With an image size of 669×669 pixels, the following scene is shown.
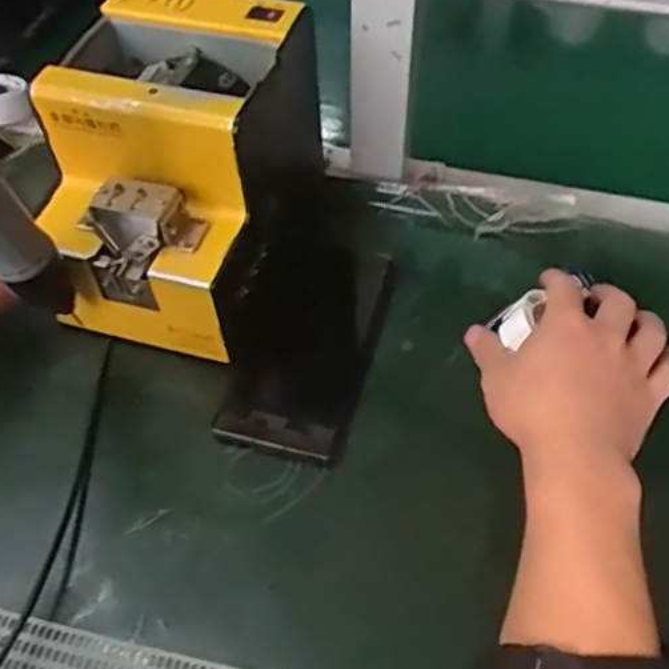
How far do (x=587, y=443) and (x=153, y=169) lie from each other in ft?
1.005

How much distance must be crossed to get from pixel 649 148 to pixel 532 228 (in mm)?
408

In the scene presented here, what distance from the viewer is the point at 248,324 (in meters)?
0.473

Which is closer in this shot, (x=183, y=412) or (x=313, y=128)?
(x=183, y=412)

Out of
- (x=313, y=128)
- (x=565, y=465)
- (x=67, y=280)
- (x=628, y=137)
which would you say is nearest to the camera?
(x=565, y=465)

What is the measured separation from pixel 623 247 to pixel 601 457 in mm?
207

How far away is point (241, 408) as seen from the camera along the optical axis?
478 millimetres

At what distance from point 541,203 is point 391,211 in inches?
4.26

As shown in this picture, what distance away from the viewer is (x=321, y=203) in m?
0.543

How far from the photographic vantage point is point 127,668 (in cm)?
36.1

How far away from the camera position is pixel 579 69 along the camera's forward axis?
812mm

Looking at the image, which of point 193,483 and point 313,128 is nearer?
point 193,483

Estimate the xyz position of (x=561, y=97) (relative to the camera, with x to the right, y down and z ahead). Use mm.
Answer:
(258, -269, 835)

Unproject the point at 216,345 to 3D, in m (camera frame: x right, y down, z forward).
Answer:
(-0.072, 0.007, 0.456)

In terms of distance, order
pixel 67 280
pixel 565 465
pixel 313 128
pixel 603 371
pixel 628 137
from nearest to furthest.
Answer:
pixel 565 465, pixel 603 371, pixel 67 280, pixel 313 128, pixel 628 137

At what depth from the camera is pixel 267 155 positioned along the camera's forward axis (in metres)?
0.444

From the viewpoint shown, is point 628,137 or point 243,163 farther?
point 628,137

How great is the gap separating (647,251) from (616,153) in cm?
39.3

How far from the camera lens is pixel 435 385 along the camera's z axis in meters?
0.464

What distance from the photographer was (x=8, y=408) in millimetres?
456

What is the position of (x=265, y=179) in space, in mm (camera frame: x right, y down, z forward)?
(-41, -93, 446)

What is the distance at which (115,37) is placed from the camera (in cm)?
48.0

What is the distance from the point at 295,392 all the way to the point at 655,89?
0.562 meters
